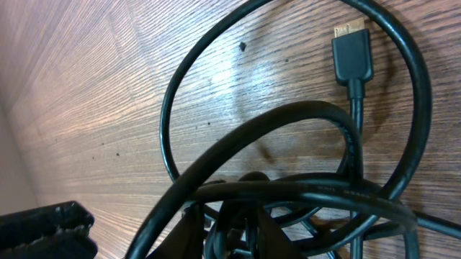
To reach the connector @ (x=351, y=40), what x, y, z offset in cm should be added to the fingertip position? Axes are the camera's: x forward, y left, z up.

(0.5, -5.3, 7.3)

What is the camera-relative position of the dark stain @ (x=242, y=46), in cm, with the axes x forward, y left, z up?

(14.1, -0.9, 5.0)

